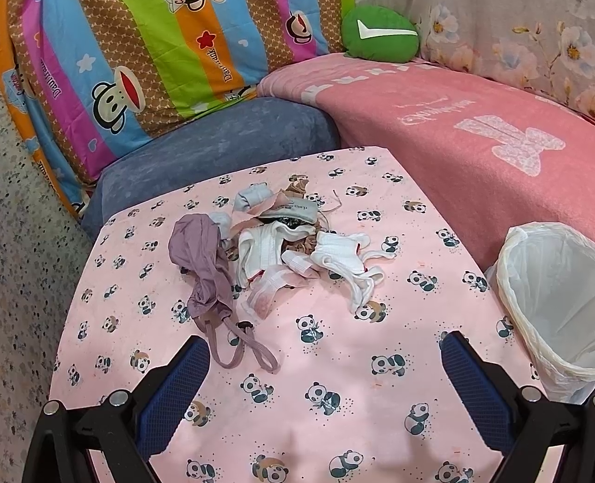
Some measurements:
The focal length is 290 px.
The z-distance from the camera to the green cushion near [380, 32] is 95 cm.
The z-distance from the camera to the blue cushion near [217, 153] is 70 cm.
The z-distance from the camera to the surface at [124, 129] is 79 cm.
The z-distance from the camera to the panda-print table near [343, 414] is 23 cm.
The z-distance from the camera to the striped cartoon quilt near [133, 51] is 64 cm.
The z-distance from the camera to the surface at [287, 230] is 35 cm.
